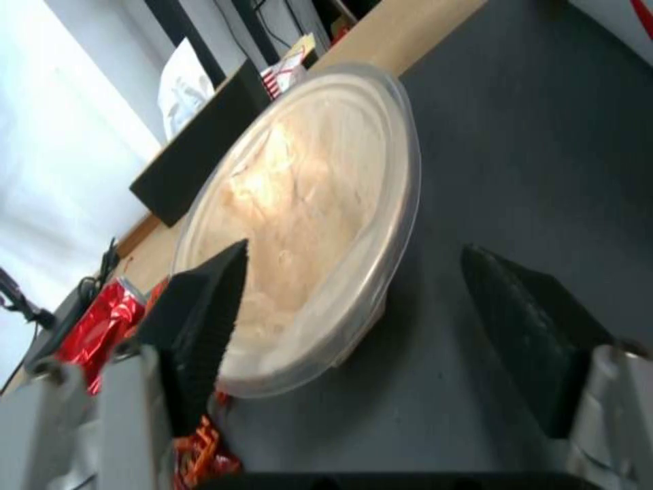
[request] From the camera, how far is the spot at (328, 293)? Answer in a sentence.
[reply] The spot at (328, 293) lies at roughly 115 mm from the camera.
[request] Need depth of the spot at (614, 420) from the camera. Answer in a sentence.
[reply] The distance from the camera to the spot at (614, 420) comes out to 74 mm.
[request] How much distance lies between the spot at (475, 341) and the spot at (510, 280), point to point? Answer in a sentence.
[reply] A straight line from the spot at (475, 341) to the spot at (510, 280) would be 48 mm long.
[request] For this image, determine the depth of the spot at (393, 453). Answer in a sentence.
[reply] The spot at (393, 453) has a depth from the camera of 141 mm.
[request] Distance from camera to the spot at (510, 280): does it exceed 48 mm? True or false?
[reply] True
